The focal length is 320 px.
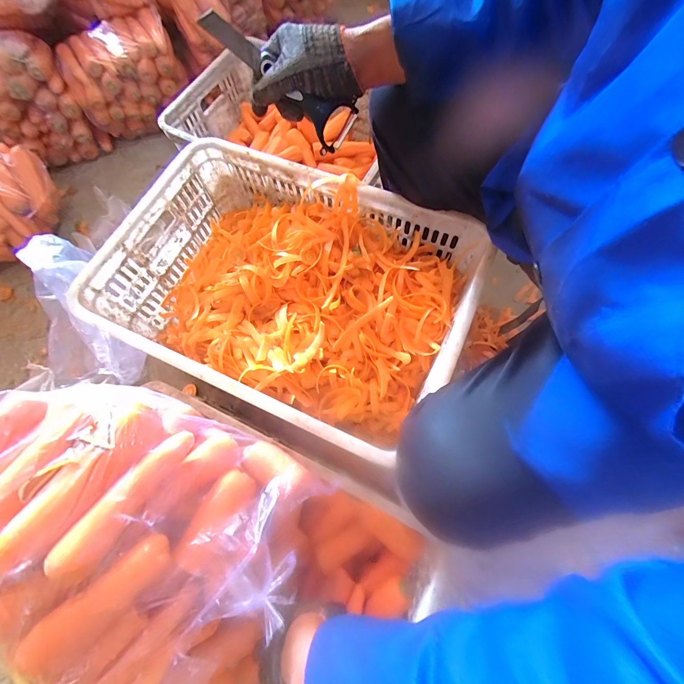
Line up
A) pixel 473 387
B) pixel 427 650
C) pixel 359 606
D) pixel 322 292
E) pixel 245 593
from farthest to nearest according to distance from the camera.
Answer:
pixel 322 292 > pixel 359 606 > pixel 245 593 > pixel 473 387 > pixel 427 650

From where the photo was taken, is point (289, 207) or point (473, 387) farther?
point (289, 207)

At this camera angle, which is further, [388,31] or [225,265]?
[225,265]

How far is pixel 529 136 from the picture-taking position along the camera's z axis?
37.5 centimetres

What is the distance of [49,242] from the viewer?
0.572m

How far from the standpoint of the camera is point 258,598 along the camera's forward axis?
35.5 centimetres

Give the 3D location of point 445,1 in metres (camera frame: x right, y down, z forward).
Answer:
(0.101, -0.332, 0.313)

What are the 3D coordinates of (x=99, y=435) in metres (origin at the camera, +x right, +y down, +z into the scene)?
(-0.265, 0.102, 0.352)

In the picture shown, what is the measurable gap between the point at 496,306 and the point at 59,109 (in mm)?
1498

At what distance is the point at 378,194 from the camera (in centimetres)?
55.3

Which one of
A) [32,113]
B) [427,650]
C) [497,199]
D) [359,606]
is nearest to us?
[427,650]

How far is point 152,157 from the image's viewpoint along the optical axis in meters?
1.156

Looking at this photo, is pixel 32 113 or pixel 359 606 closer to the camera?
pixel 359 606

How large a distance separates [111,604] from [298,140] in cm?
90.9

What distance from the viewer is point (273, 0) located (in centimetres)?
106.8

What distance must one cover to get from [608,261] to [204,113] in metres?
1.020

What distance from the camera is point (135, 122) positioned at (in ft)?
3.693

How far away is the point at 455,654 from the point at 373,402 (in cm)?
39.9

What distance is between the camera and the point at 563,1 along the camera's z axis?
29.2 cm

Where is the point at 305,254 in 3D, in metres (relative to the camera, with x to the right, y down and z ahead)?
(-0.068, -0.162, 0.594)

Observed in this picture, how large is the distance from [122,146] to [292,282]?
1.113 meters

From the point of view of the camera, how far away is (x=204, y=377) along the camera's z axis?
1.533 feet

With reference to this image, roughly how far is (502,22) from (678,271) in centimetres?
30.1
